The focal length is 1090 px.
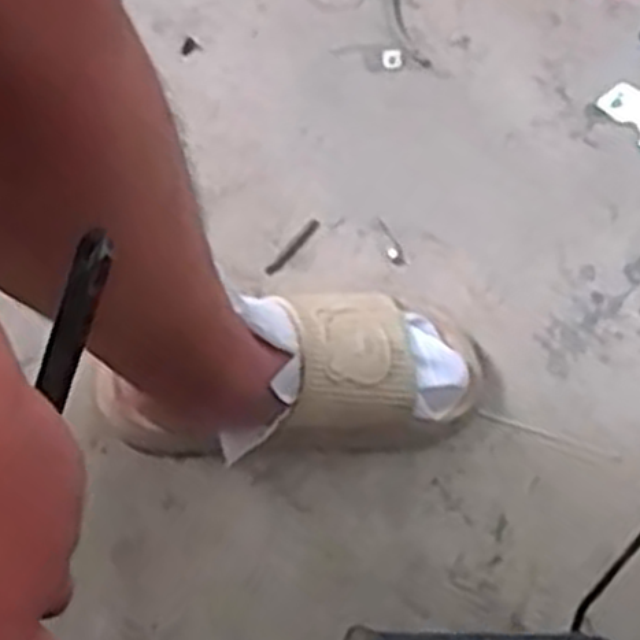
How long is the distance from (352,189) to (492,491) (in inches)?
10.75

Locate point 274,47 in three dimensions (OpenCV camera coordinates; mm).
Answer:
(-41, -242, 968)

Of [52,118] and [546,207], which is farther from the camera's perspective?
[546,207]

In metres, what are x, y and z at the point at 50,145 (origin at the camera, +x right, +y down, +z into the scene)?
(-0.111, -0.072, 0.439)

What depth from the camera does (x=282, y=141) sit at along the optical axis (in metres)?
0.931

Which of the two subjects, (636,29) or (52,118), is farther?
(636,29)

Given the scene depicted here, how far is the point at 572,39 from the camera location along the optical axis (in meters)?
0.988

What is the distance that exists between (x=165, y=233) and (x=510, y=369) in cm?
38.8

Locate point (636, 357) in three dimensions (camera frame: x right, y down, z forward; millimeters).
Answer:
(248, 29, 883)

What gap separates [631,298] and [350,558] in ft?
1.033

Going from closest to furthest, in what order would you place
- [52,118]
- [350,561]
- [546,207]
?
[52,118] → [350,561] → [546,207]

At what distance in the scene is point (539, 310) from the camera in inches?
35.13

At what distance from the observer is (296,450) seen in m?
0.821

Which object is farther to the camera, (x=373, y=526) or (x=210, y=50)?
(x=210, y=50)

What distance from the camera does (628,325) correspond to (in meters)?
0.893

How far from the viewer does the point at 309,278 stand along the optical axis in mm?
887

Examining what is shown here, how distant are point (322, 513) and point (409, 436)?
87 millimetres

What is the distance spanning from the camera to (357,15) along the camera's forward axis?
987 millimetres

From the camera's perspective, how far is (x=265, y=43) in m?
0.967

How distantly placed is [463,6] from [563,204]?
20.9cm

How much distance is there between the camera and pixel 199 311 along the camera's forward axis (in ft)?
2.090

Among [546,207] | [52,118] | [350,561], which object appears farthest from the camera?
[546,207]

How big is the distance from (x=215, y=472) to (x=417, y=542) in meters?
0.158
